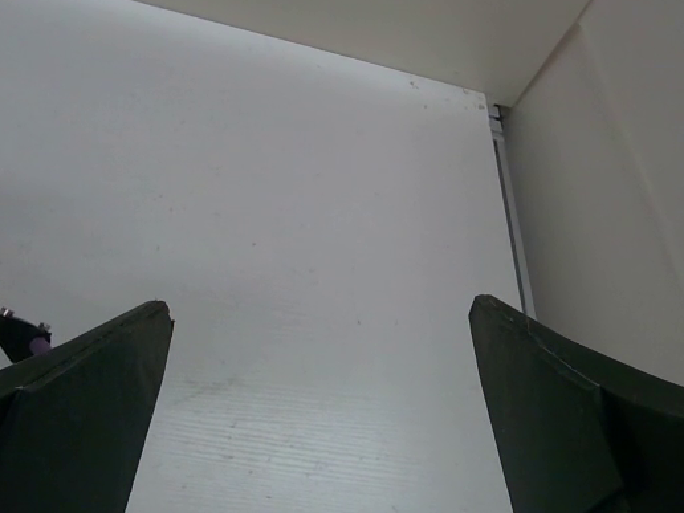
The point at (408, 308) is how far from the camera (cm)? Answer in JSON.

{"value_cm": 50.9}

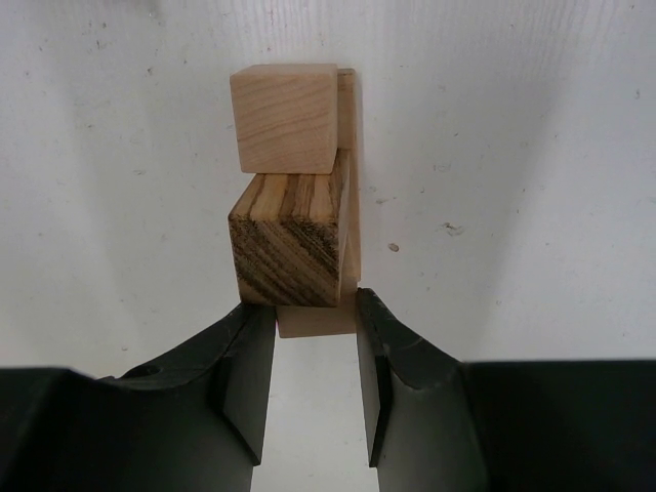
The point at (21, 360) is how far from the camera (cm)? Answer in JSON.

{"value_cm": 25.2}

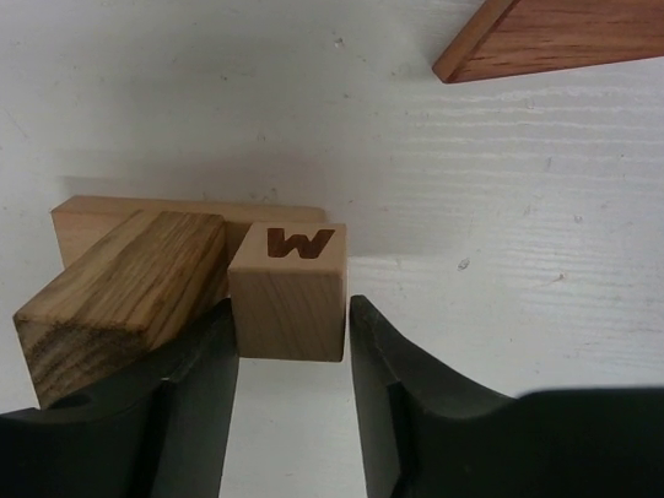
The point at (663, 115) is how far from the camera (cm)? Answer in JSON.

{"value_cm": 13.9}

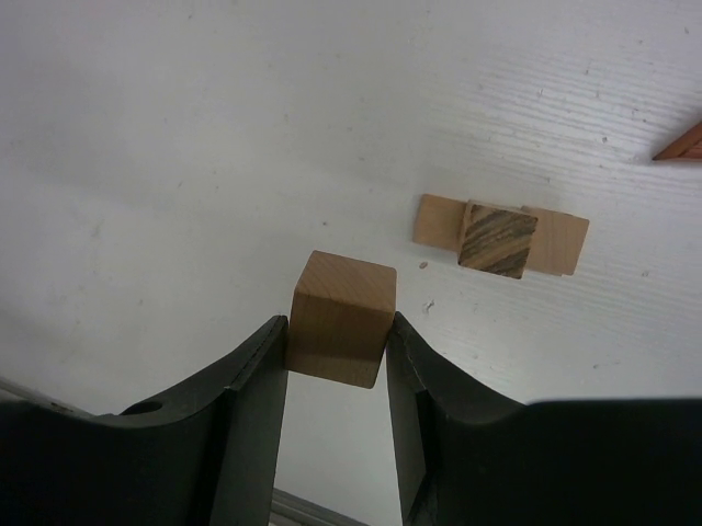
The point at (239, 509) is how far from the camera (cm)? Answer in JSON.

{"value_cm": 8.1}

